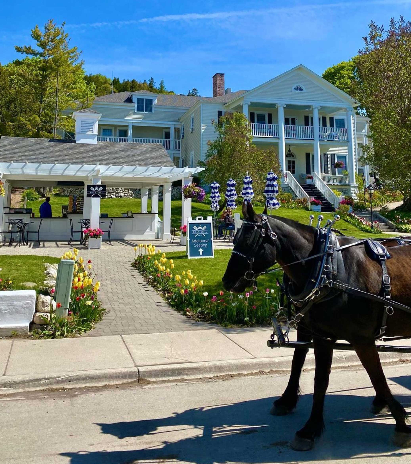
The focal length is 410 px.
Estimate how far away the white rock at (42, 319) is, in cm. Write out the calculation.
Opposite edges: (33, 318), (49, 318)
Real span ≈ 28.3 cm
Span in pixels = 49 - 33 = 16 px
Distance from the camera = focal length × real span / span in pixels = 410 × 28.3 / 16 = 725.2 cm
